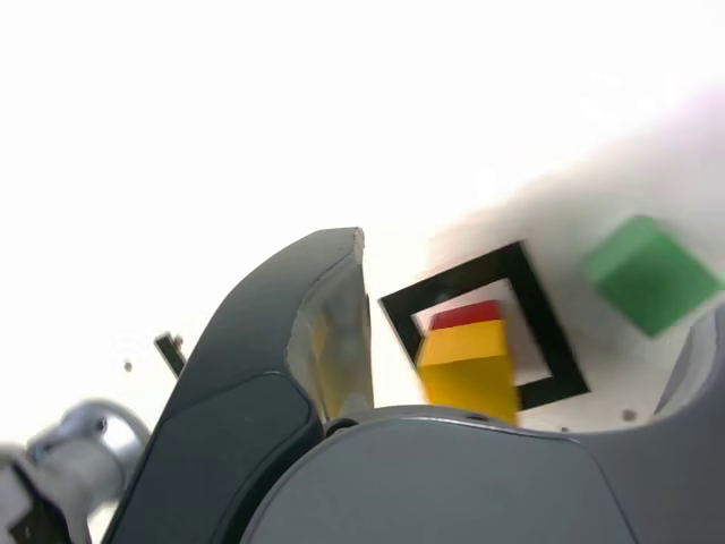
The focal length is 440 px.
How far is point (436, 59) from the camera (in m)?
0.238
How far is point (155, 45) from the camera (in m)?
0.281
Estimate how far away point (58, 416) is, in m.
0.420
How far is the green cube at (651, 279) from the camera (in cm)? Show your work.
True span ≈ 5.1 cm
Endpoints: (607, 239), (688, 312)
Span in pixels = √((688 − 607)² + (312 − 239)²) = 109 px
Distance = focal length × true span / span in pixels = 440 × 5.1 / 109 = 20.6 cm
